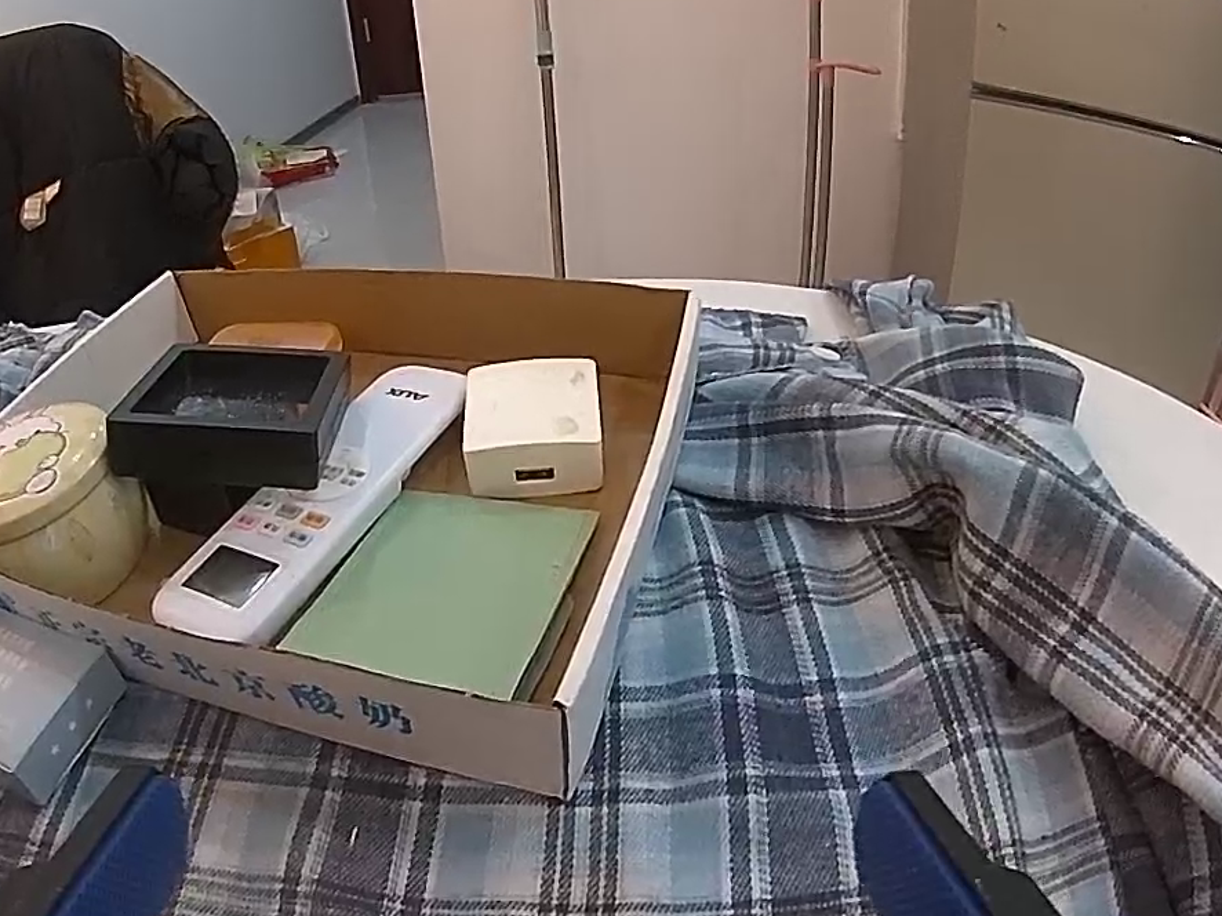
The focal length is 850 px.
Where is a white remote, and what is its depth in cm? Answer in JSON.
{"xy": [298, 527], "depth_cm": 25.1}
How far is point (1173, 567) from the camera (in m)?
0.164
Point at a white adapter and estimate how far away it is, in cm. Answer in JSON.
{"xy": [533, 431], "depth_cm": 26.8}
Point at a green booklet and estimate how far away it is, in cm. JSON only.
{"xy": [443, 596], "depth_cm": 23.9}
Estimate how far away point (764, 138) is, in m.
1.430
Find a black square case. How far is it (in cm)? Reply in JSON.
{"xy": [229, 417], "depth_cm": 26.1}
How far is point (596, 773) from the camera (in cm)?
20.0
